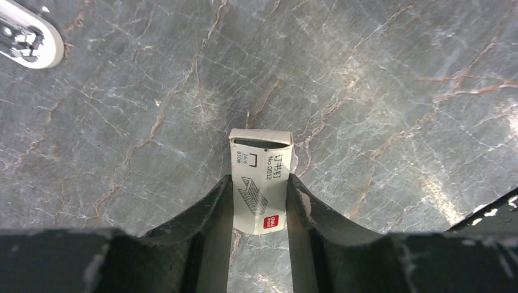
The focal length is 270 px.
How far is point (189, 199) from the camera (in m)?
0.187
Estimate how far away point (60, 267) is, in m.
0.032
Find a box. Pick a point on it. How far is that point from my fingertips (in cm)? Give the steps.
Where the fingertips would meet: at (259, 180), depth: about 14.9 cm
Box: at (261, 148), depth: about 12.5 cm
Ahead = object depth - fingertip depth = 12.5 - 14.9 = -2.4 cm
Right of the fingertips: about 0.1 cm
Down from the fingertips: about -1.8 cm
Straight-line distance = sqrt(ahead^2 + right^2 + down^2) = sqrt((-2.4)^2 + 0.1^2 + (-1.8)^2) = 3.0 cm
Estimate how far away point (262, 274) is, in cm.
21.2
